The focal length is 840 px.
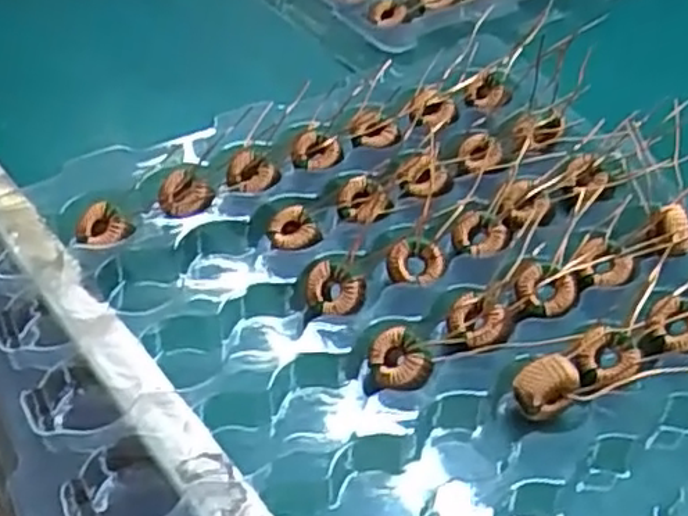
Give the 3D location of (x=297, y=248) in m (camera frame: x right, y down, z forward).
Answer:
(-0.018, -0.004, 0.327)

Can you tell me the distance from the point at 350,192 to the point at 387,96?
0.067 meters

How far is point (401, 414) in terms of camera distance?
0.279m

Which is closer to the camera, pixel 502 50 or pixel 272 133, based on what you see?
pixel 272 133

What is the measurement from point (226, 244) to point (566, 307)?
5.23 inches

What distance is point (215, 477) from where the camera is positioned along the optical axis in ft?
0.887

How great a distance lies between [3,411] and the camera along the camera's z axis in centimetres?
26.9

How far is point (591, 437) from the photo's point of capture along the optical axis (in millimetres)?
273

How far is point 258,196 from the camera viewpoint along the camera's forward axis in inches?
13.58

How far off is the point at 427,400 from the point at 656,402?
77mm

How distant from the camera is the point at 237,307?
1.032ft

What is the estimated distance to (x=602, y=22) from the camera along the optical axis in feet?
1.631

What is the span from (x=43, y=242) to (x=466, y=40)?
0.762 feet

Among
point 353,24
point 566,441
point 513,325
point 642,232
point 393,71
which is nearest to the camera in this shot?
point 566,441

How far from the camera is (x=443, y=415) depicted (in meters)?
0.284

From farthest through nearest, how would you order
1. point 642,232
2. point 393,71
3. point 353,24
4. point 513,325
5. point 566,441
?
point 353,24
point 393,71
point 642,232
point 513,325
point 566,441

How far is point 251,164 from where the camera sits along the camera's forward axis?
355 millimetres

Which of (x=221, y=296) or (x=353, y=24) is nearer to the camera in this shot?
(x=221, y=296)

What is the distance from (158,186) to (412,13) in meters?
0.199

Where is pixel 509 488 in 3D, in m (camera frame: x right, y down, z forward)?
(0.050, 0.070, 0.261)

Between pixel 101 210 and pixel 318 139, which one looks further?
pixel 318 139

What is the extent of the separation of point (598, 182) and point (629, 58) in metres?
0.215

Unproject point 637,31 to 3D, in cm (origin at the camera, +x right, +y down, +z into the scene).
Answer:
(18.4, -14.2, 52.5)
